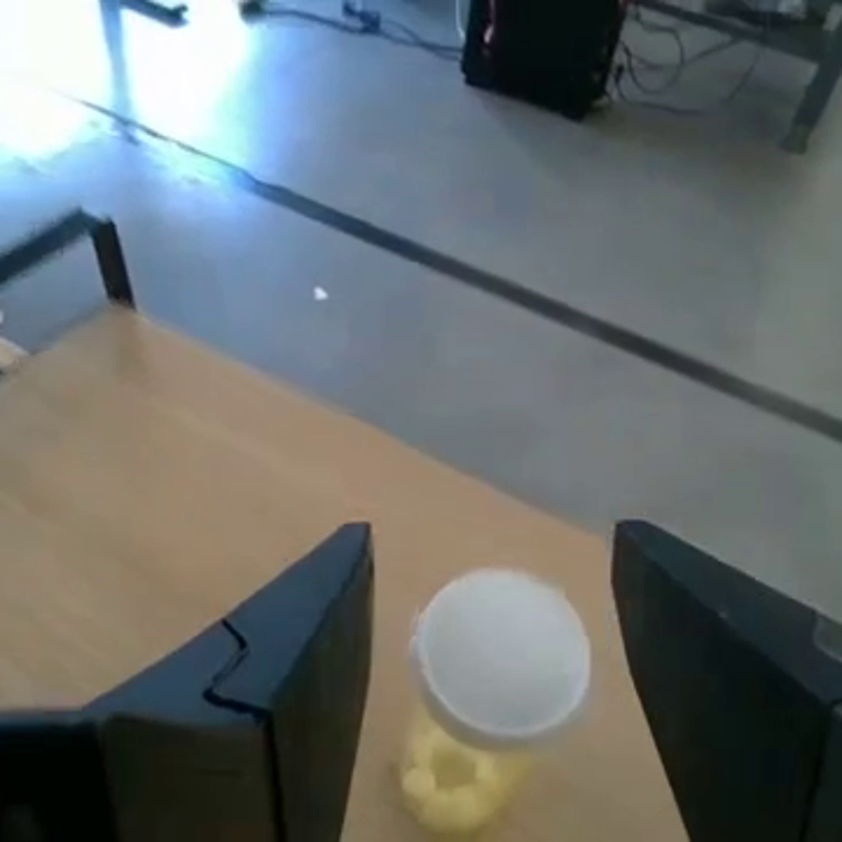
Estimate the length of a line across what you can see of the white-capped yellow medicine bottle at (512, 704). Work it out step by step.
Real size ≈ 2.2 cm
Edges: (422, 696), (575, 711)
Size in the image = √((575 − 422)² + (711 − 696)²) = 154 px
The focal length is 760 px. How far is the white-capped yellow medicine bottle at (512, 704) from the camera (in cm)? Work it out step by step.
Distance from the camera = focal length × real size ÷ size in the image = 760 × 2.2 ÷ 154 = 10.9 cm
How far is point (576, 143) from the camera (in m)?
2.488
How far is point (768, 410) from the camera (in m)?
1.734
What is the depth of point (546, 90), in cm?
263.7
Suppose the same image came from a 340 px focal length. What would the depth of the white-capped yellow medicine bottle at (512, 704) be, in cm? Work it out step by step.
Distance from the camera = focal length × real size ÷ size in the image = 340 × 2.2 ÷ 154 = 4.9 cm
